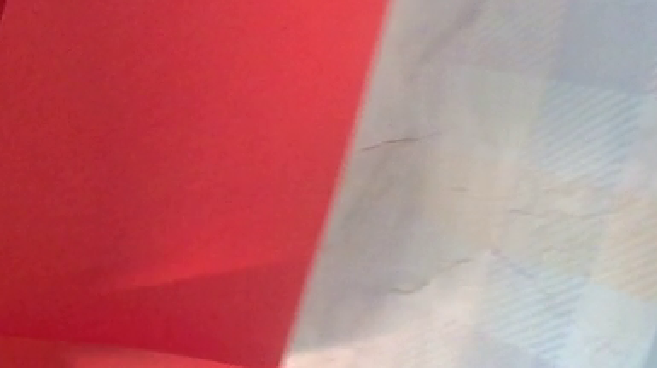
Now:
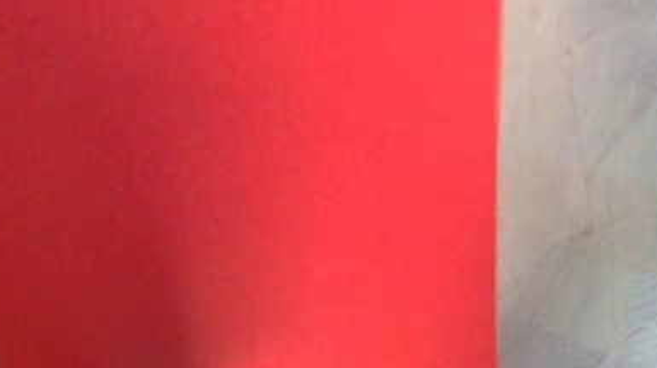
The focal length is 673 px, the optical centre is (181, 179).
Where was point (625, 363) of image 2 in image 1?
[451, 292]
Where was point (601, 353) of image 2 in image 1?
[426, 276]
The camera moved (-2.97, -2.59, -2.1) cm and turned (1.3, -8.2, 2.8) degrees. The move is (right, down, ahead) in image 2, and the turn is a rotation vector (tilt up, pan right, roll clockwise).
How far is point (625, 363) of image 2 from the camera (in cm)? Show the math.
Match in image 1: (451, 292)
Lens distortion: small
Corrected for the turn = (451, 292) rotated by (-1.3, 8.2, -2.8) degrees = (578, 300)
Disparity in y = 300 − 363 = -63 px
Pixels from centre = 300 − 179 = 121 px
Depth = (focal length × move down − pixels from centre × move ahead) ÷ disparity = (673 × (-2.59) − 121 × (-2.1)) ÷ (-63) = (-1743.07 − (-254.1)) ÷ (-63) = -1488.97 ÷ (-63) = 23.6 cm
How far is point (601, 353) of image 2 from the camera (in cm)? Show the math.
Match in image 1: (426, 276)
Lens distortion: small
Corrected for the turn = (426, 276) rotated by (-1.3, 8.2, -2.8) degrees = (548, 283)
Disparity in y = 283 − 353 = -70 px
Pixels from centre = 283 − 179 = 104 px
Depth = (focal length × move down − pixels from centre × move ahead) ÷ disparity = (673 × (-2.59) − 104 × (-2.1)) ÷ (-70) = (-1743.07 − (-218.4)) ÷ (-70) = -1524.67 ÷ (-70) = 21.8 cm
